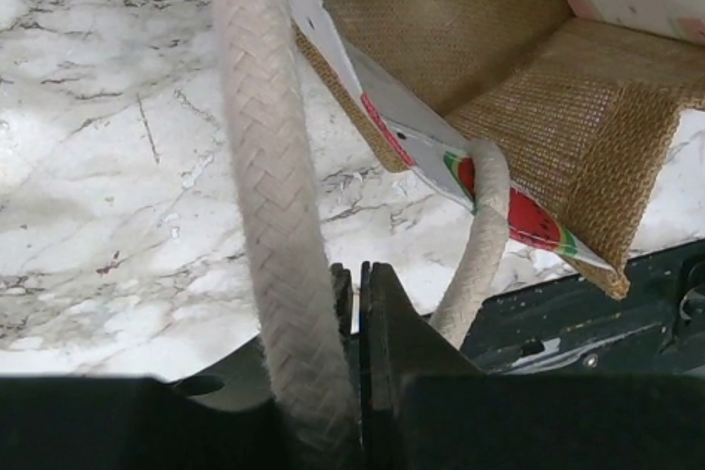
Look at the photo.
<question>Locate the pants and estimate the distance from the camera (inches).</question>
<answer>I don't see the pants anywhere in the frame.</answer>
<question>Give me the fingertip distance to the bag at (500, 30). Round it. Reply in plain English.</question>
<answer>8in in a straight line.</answer>
